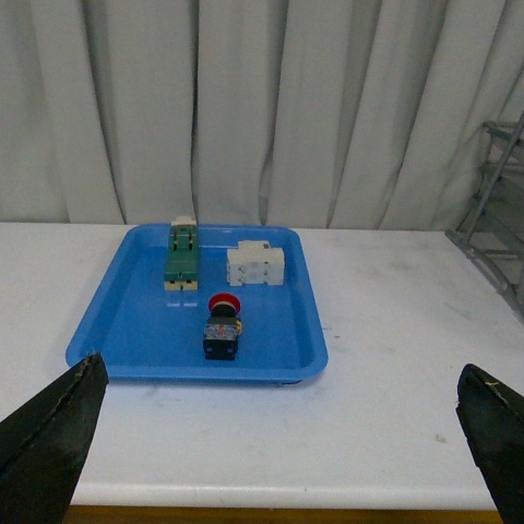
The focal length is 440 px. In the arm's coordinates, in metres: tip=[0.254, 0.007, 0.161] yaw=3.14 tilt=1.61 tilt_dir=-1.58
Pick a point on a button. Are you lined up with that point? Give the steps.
Button: at (223, 325)
Going straight down, the gripper lands: below the image
Offset right in the image ~ -0.014 m
Offset up in the image ~ 0.305 m
Image right, in the arm's axes = (cos(yaw), sin(yaw)) = (cos(3.14), sin(3.14)) = (-1.000, 0.002)
Image up, in the arm's axes = (-sin(yaw), cos(yaw)) = (-0.002, -1.000)
Move = offset right * image right + offset up * image up = -0.014 * (-1.000, 0.002) + 0.305 * (-0.002, -1.000) = (0.013, -0.305) m
Goal = tip + move = (0.254, 0.007) + (0.013, -0.305) = (0.267, -0.298) m
Distance to move = sqrt(0.013**2 + (-0.305)**2) = 0.305 m
Lined up (within 0.02 m)? 0.305 >= 0.02, so no
